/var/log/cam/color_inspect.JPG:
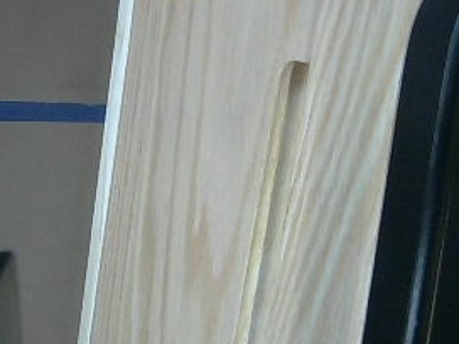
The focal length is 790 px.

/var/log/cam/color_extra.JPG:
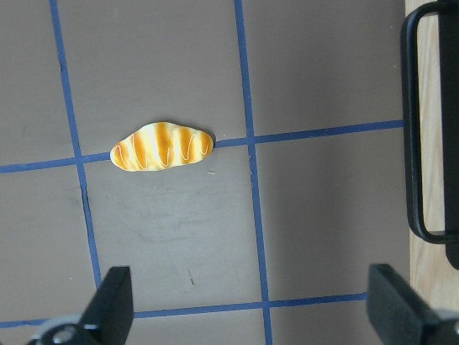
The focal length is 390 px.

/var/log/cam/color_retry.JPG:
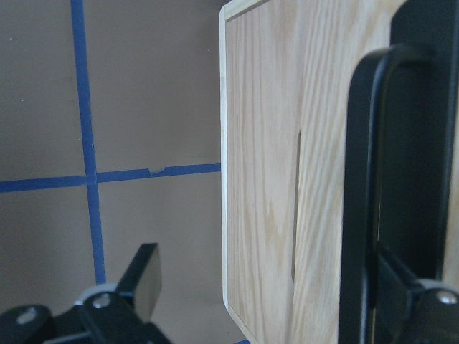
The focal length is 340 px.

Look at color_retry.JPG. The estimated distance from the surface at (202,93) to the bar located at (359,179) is 238 mm.
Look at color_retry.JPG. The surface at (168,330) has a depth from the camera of 372 mm.
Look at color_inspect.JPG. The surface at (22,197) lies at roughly 375 mm from the camera.
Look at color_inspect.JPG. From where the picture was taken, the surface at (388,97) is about 208 mm away.
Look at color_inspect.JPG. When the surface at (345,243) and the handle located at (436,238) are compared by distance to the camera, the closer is the handle located at (436,238).
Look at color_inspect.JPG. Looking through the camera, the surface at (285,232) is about 250 mm away.
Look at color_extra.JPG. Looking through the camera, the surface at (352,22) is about 485 mm away.
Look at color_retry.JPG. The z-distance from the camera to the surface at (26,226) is 293 mm.
